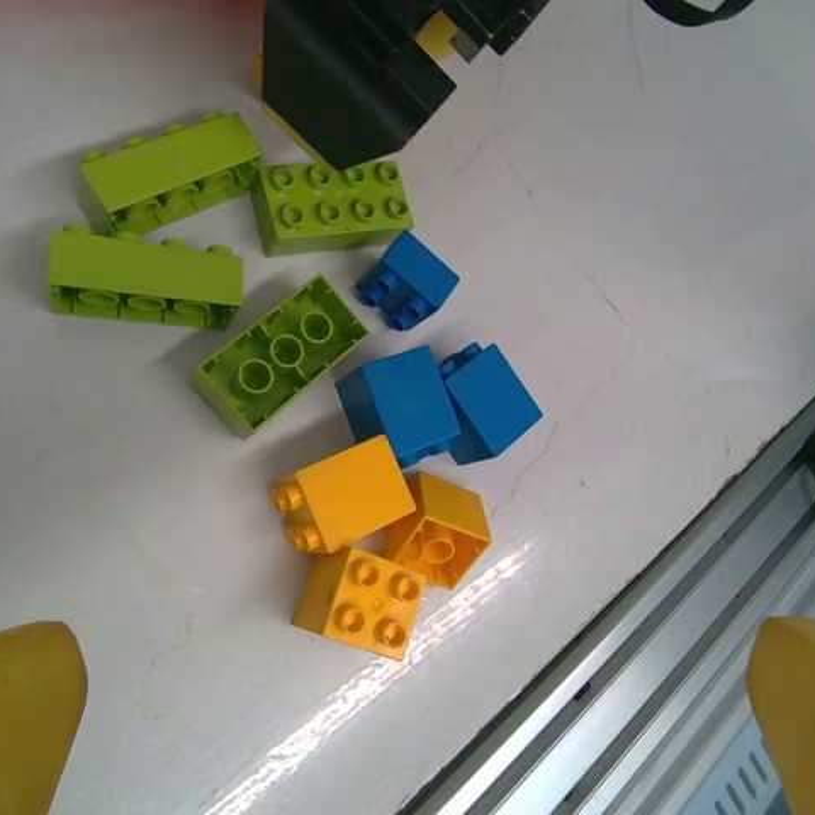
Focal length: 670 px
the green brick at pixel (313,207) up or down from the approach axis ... up
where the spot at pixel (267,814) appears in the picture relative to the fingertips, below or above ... below
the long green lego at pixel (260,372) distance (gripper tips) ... 17.3 centimetres
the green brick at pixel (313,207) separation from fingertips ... 21.7 centimetres
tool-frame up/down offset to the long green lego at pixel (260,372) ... down: 2.5 centimetres
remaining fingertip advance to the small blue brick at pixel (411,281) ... 19.7 centimetres
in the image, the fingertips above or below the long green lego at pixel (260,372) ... below
